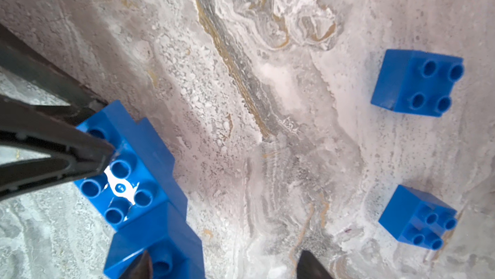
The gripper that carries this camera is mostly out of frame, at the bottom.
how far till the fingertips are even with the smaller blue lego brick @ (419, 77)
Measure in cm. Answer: 6 cm from the fingertips.
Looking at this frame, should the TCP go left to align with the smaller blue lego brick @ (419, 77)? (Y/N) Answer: N.
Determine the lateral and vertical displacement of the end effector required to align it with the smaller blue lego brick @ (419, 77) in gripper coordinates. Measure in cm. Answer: You'd move 11 cm right and 5 cm up.
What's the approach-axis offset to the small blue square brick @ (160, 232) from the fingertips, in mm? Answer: 7 mm from the fingertips.
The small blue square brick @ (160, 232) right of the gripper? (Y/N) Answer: N.
